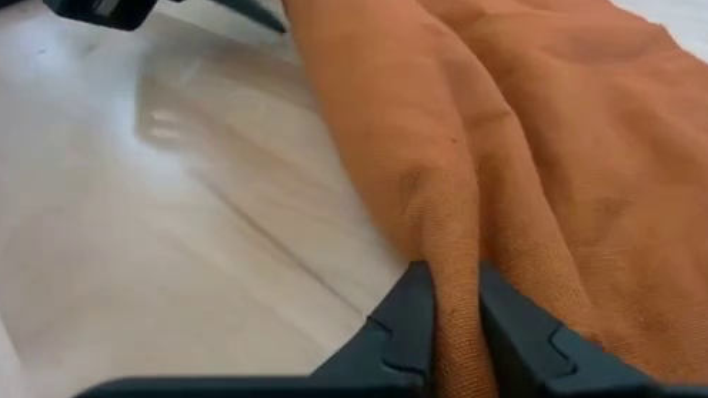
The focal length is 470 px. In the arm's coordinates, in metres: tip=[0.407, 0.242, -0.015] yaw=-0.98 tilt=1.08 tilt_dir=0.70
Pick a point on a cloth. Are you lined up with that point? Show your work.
Cloth: at (558, 153)
Spot straight below the gripper: (454, 280)
Offset right in the image ≈ 0.033 m
Offset up in the image ≈ 0.044 m
Image right, in the arm's axes = (cos(yaw), sin(yaw)) = (cos(-0.98), sin(-0.98)) = (0.557, -0.830)
Image up, in the arm's axes = (-sin(yaw), cos(yaw)) = (0.830, 0.557)
Move = offset right * image right + offset up * image up = 0.033 * (0.557, -0.830) + 0.044 * (0.830, 0.557) = (0.055, -0.003) m
Target = tip + move = (0.407, 0.242) + (0.055, -0.003) = (0.462, 0.239) m
Distance to move = sqrt(0.055^2 + (-0.003)^2) = 0.055 m
Lined up (within 0.02 m)? 0.055 >= 0.02, so no
